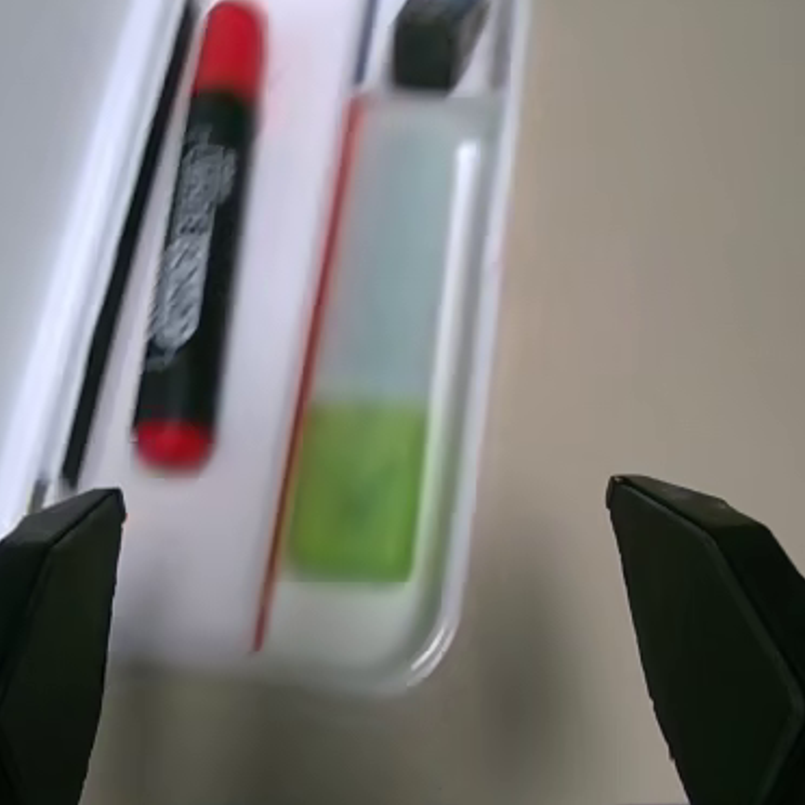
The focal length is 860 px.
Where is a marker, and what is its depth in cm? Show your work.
Position in the image: (185, 358)
Edges: (169, 228), (239, 239)
Span in the image = √((239 − 169)² + (239 − 228)²) = 71 px
True span ≈ 1.6 cm
Depth = focal length × true span / span in the image = 860 × 1.6 / 71 = 19.4 cm
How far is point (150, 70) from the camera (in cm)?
20.9
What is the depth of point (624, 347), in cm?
18.5
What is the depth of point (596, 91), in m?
0.207
